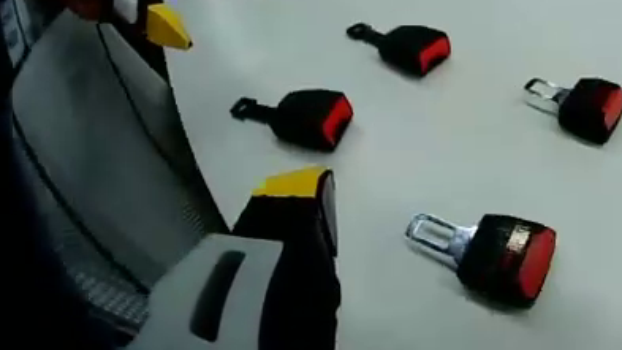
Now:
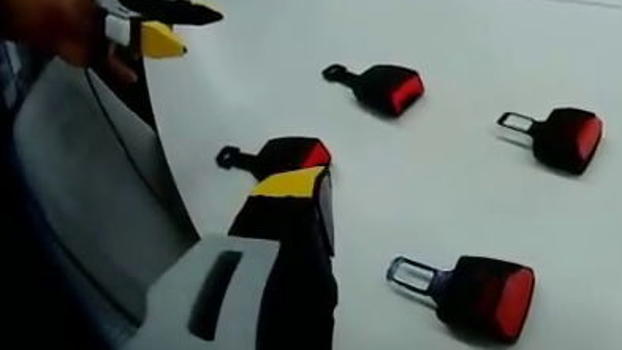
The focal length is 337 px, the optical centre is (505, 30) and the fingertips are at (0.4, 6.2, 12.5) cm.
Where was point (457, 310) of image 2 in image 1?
[477, 272]
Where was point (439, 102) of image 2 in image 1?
[464, 65]
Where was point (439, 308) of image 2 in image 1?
[459, 268]
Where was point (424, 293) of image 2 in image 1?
[445, 252]
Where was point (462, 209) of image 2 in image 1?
[486, 170]
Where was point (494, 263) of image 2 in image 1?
[517, 222]
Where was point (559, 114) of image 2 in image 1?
[585, 84]
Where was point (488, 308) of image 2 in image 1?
[508, 269]
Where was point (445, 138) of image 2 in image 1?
[470, 100]
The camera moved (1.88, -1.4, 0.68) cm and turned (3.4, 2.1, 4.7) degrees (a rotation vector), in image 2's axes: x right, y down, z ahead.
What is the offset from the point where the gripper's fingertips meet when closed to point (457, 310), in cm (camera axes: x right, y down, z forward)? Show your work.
Same point in image 1: (477, 272)
Lens distortion: too large to triangulate
Depth by eye ≈ 13.8 cm
Right of the camera ≈ -2.7 cm
Down from the camera ≈ 15.7 cm
From the fingertips = (right, down, depth) − fingertips = (-2.7, 15.7, 13.8) − (0.4, 6.2, 12.5) = (-3.1, 9.5, 1.3) cm
Between the fingers? no
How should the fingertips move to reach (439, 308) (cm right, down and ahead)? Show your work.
Same point in image 1: (459, 268)
Lens distortion: too large to triangulate
Depth by eye ≈ 14.4 cm
Right of the camera ≈ -3.9 cm
Down from the camera ≈ 16.3 cm
From the fingertips = (right, down, depth) − fingertips = (-3.9, 16.3, 14.4) − (0.4, 6.2, 12.5) = (-4.3, 10.1, 1.9) cm
Between the fingers? no
